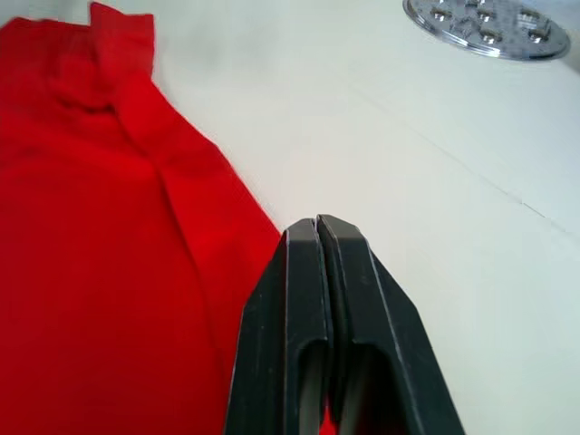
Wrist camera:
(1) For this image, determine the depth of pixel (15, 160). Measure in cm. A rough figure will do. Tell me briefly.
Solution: 21 centimeters from the camera.
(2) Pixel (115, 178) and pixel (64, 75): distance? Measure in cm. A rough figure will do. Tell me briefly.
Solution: Around 10 centimeters, point to point.
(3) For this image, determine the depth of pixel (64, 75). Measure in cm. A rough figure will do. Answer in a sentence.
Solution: That's 25 centimeters.
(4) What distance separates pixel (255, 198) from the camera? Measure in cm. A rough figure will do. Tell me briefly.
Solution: About 21 centimeters.
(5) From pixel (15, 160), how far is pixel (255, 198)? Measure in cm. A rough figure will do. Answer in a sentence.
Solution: They're about 14 centimeters apart.
